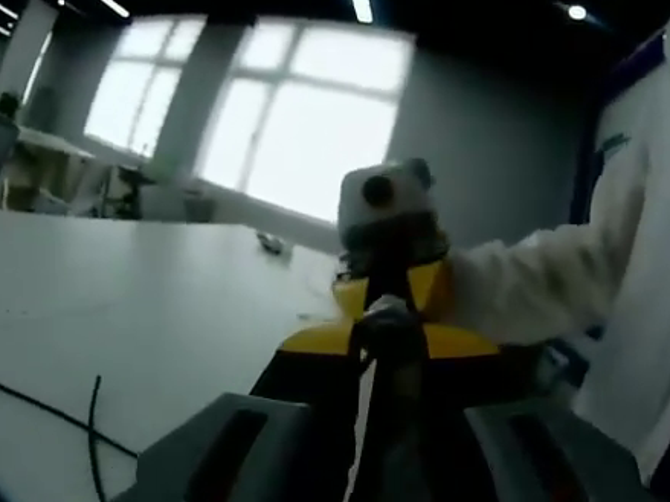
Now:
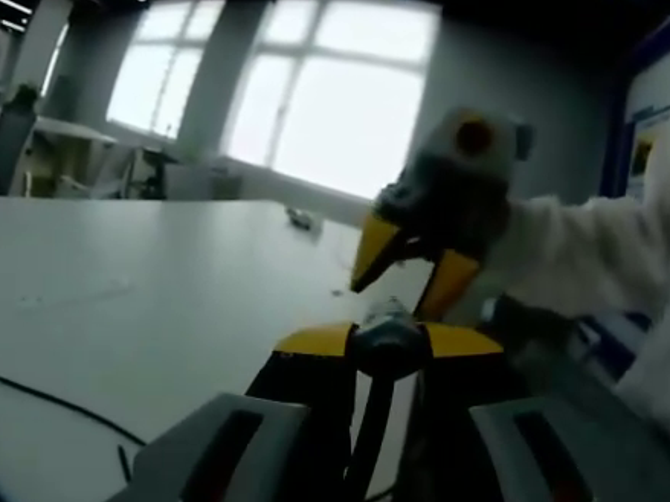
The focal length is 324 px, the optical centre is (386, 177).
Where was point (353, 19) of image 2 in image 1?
[328, 47]
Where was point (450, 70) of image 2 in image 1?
[423, 100]
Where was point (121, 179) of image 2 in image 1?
[97, 195]
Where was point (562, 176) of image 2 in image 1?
[529, 202]
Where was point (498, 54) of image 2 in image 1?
[469, 83]
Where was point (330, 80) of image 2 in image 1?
[304, 106]
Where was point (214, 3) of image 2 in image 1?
[194, 24]
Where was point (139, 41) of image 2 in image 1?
[120, 57]
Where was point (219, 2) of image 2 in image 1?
[198, 23]
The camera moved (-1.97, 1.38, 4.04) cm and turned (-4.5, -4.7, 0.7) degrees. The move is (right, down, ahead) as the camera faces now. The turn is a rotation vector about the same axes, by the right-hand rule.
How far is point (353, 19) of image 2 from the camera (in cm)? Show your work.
In image 1: (328, 47)
Lens distortion: too large to triangulate
Depth ~ 260.6 cm
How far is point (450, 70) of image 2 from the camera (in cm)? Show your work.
In image 1: (423, 100)
Lens distortion: small
With the camera's turn undone = (423, 100) rotated by (4.5, 4.7, -0.7) degrees = (450, 71)
Disparity in y = 71 - 70 = 1 px, too small to triangulate
Depth ~ 243.2 cm
